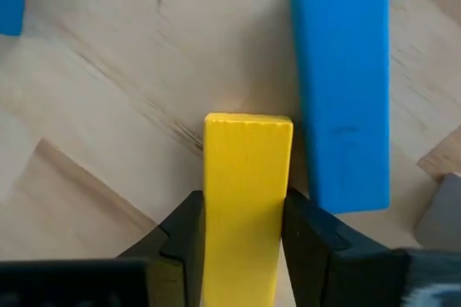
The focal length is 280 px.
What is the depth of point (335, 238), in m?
0.07
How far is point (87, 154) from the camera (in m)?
0.11
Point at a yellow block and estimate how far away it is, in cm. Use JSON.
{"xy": [248, 140], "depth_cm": 8.7}
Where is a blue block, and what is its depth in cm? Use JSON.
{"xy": [341, 26], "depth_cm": 7.9}
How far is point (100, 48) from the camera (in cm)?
9.6
